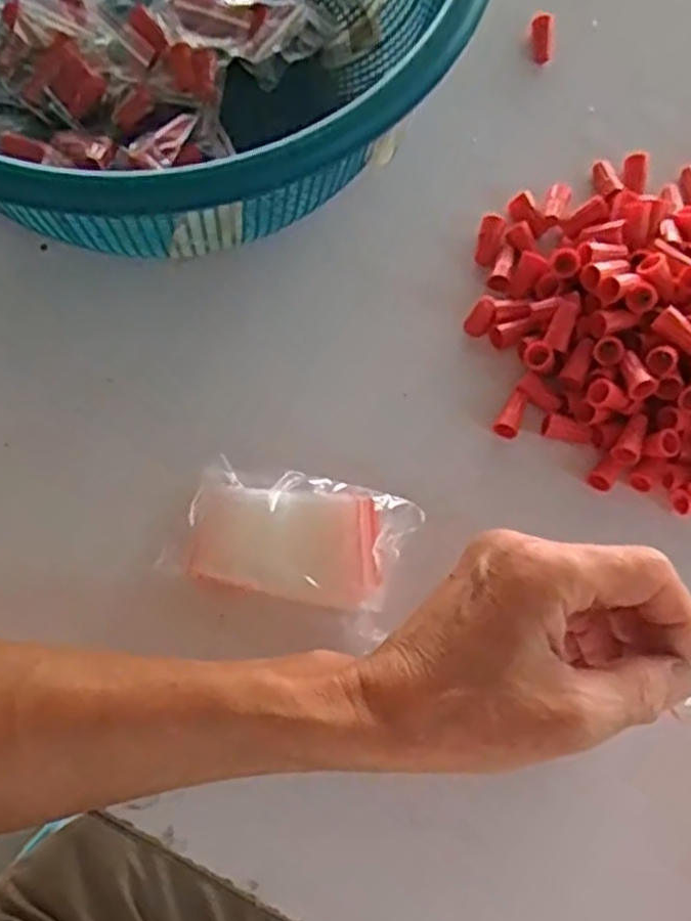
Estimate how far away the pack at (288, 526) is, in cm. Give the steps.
Edge pixels: (189, 506), (398, 558)
Physical span ≈ 9.4 cm
Span in pixels = √((398 − 189)² + (558 − 506)²) = 215 px
Focal length ≈ 790 px
Distance = focal length × physical span / span in pixels = 790 × 9.4 / 215 = 34.5 cm
